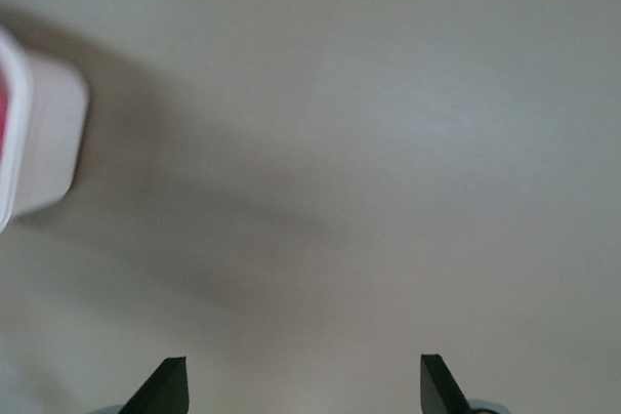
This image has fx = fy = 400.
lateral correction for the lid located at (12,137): left by 31.0 cm
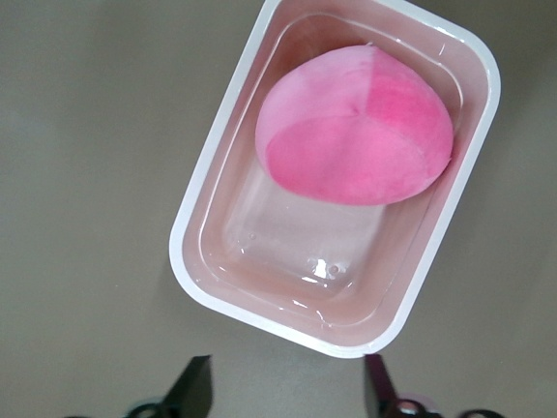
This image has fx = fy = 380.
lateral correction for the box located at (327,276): right by 3.3 cm
